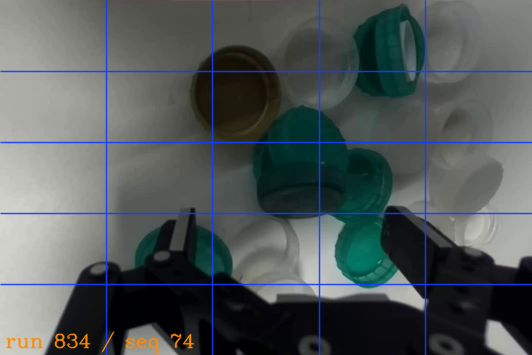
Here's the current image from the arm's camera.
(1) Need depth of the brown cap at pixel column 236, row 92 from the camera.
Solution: Approx. 15.3cm.
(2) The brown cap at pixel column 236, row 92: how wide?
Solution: Approx. 4.2cm.
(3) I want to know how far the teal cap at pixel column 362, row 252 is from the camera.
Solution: Approx. 19.6cm.
